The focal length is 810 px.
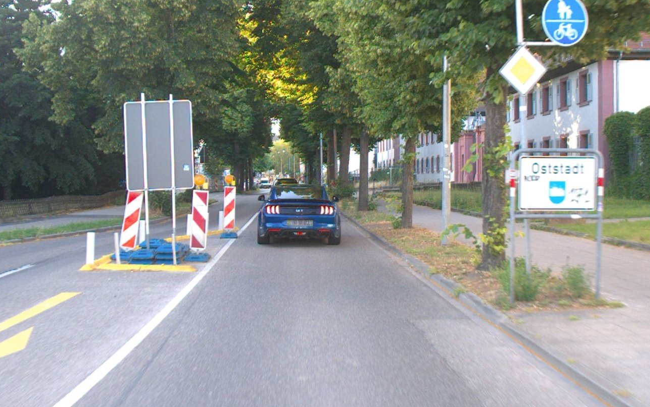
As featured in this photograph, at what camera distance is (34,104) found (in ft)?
133

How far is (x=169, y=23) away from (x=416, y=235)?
17797 mm

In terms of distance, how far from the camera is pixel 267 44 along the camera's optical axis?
43.3m

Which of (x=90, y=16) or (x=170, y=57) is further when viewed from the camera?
(x=170, y=57)

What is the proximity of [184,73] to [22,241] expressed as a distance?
13.3 meters

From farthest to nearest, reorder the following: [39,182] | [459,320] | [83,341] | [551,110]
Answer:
1. [551,110]
2. [39,182]
3. [459,320]
4. [83,341]

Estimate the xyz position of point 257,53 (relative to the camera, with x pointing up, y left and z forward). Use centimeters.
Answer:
(866, 410, 4912)

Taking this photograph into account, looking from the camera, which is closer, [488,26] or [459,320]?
[459,320]

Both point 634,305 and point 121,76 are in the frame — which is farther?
point 121,76

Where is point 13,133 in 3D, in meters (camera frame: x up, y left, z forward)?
(3.25, 15.29, 39.88)

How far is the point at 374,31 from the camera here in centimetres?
1950

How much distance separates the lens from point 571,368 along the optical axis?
6597 mm

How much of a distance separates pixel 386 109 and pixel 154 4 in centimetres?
1408

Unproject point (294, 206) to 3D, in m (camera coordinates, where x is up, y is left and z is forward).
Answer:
(-0.05, 0.67, 17.71)

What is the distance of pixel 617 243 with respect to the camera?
51.7ft

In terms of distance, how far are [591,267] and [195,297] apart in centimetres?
614

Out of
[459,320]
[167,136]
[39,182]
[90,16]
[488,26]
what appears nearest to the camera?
[459,320]

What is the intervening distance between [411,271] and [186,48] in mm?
21673

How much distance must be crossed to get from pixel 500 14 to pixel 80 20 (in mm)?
23059

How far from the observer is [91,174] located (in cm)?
4442

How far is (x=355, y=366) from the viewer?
6849mm

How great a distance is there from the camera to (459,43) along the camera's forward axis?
11.3 meters

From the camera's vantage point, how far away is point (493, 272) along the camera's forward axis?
37.2 feet
